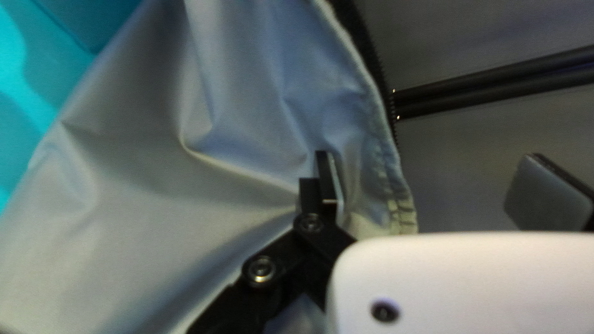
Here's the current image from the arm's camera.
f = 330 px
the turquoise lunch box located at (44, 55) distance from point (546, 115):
0.539 m.
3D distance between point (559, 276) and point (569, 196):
0.067 m.
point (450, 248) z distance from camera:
0.076 m.
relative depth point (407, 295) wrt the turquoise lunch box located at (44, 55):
-0.080 m.
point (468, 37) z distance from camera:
0.481 m.
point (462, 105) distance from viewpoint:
0.499 m.
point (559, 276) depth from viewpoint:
0.069 m.
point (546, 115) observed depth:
0.437 m.
